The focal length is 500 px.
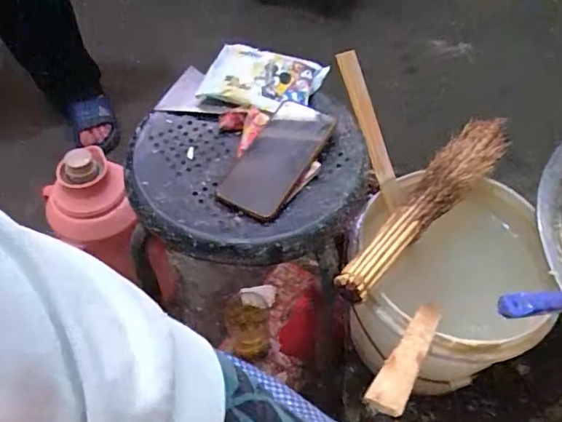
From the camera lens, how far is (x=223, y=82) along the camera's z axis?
0.648 meters

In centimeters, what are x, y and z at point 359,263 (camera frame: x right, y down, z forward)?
(8.8, 5.8, 55.8)

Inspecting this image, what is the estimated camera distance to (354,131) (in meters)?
0.620

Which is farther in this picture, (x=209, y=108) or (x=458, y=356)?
(x=209, y=108)

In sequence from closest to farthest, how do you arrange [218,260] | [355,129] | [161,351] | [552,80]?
[161,351]
[218,260]
[355,129]
[552,80]

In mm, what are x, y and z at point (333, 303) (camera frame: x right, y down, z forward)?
(82, 144, 785)

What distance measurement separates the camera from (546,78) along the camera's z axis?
1.691 metres

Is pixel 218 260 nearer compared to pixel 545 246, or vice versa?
pixel 218 260

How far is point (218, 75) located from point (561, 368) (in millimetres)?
622

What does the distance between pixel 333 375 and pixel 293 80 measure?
0.459 meters

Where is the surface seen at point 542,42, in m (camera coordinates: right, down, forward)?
(0.868, -0.559, 1.660)

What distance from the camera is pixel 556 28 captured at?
5.349 feet

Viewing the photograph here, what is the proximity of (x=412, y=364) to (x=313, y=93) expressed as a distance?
0.371m

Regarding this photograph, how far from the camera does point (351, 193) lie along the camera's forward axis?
561 millimetres

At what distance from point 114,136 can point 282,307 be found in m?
0.618

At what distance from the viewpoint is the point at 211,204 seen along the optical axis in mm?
571

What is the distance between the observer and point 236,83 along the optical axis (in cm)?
64.7

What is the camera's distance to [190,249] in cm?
54.2

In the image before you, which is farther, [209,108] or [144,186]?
[209,108]

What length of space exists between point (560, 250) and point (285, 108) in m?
0.384

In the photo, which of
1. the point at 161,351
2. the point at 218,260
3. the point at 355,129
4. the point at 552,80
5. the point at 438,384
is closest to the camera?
the point at 161,351

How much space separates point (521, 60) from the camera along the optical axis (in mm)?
1703

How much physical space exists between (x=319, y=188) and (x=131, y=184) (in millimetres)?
218
